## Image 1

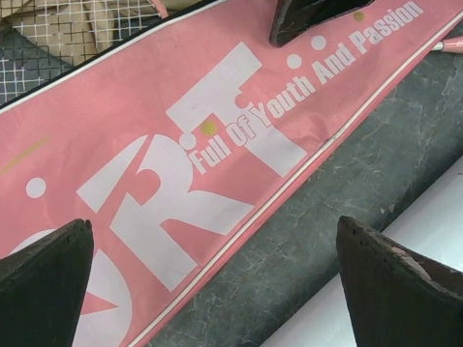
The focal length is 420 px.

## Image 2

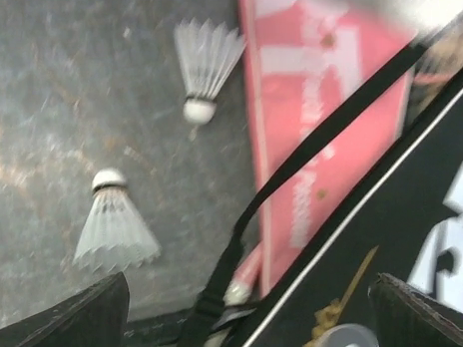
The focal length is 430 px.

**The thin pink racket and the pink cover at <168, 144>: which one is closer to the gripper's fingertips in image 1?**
the pink cover

